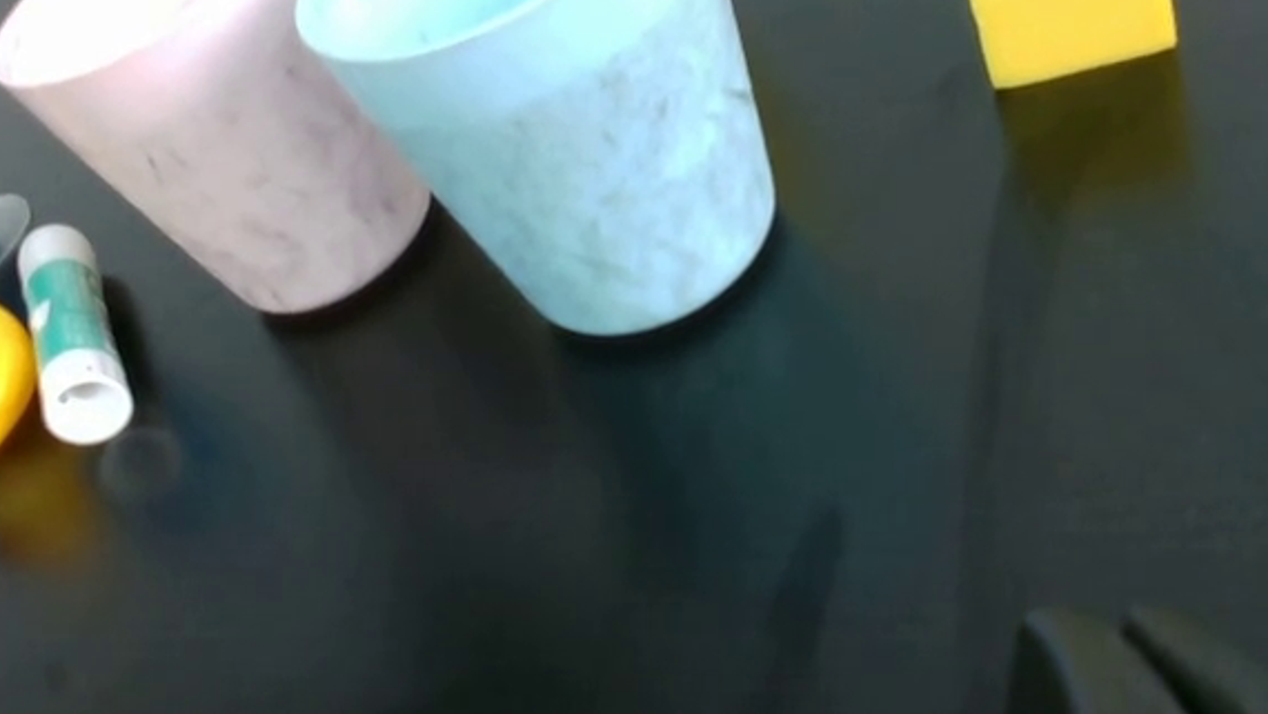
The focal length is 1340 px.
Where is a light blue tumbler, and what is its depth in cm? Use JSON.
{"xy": [559, 72], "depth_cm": 20.4}
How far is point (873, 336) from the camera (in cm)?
22.9
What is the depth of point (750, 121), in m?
0.241
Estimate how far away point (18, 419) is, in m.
0.332
